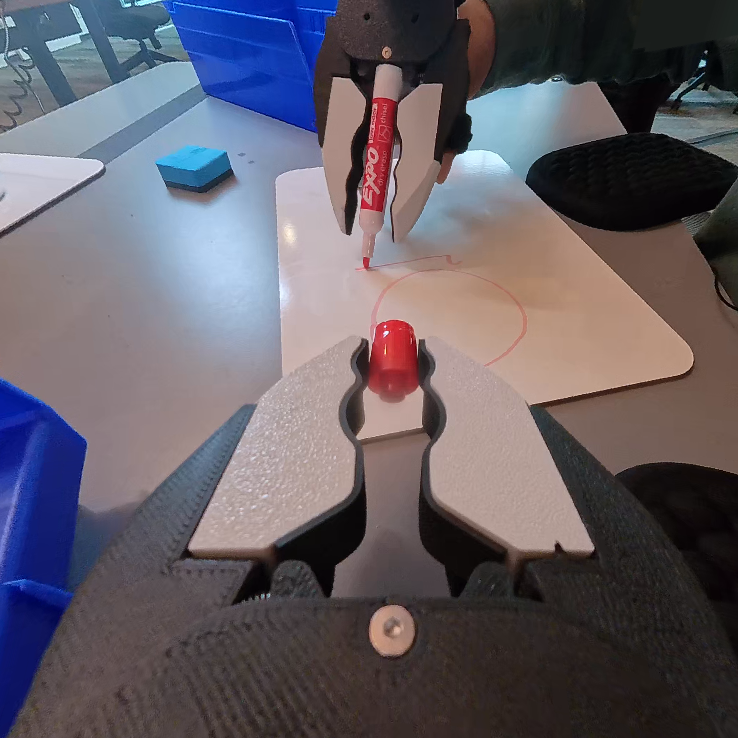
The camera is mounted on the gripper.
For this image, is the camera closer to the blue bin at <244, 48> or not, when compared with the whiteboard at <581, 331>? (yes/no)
no
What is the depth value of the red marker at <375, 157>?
25 centimeters
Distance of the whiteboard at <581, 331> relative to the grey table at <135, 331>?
28 centimeters
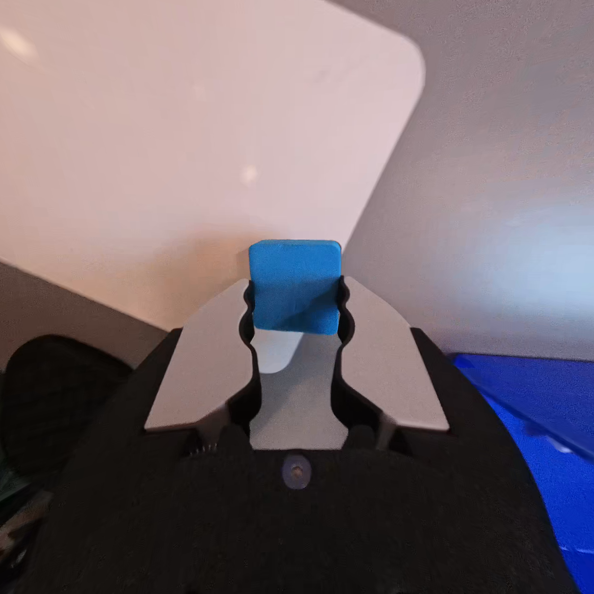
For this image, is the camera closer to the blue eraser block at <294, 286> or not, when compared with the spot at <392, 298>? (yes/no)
yes
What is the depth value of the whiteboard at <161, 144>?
17 centimeters
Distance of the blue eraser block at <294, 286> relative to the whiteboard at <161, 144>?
14 centimeters
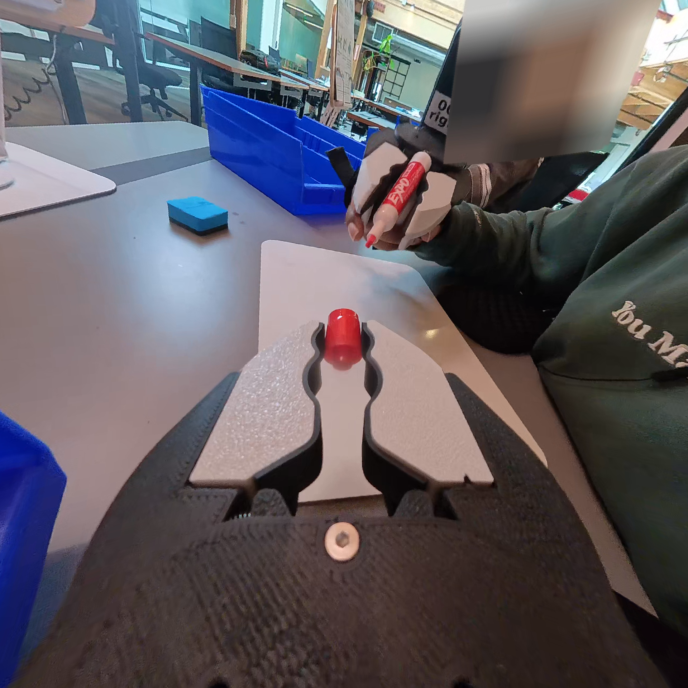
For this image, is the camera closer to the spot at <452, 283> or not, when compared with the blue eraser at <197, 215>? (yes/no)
no
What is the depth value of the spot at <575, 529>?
6 centimeters
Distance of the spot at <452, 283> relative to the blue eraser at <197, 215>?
35 centimeters
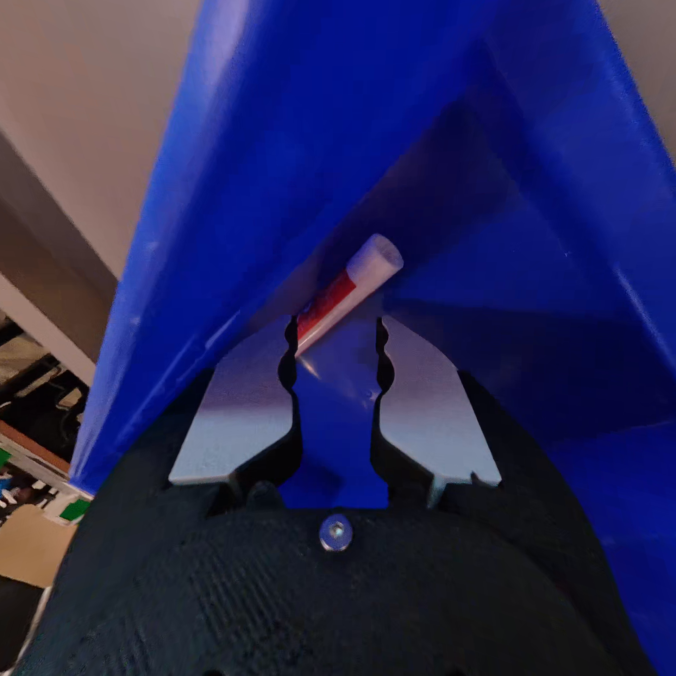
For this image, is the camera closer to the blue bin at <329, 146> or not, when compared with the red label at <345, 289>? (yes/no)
yes
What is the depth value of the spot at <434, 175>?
11 centimeters
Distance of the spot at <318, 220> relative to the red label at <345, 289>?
4 centimeters
